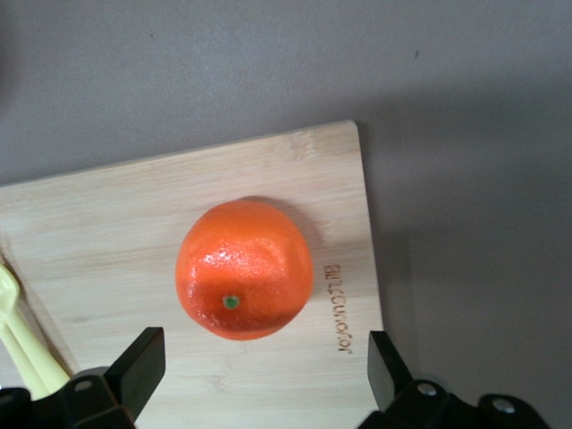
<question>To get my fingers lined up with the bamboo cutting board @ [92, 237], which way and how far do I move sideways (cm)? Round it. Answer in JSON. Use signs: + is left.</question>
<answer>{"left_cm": 13}</answer>
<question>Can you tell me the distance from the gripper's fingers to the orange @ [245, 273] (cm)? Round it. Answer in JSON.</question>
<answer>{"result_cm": 4}</answer>
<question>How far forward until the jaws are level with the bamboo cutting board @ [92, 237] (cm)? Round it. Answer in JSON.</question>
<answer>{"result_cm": 8}</answer>
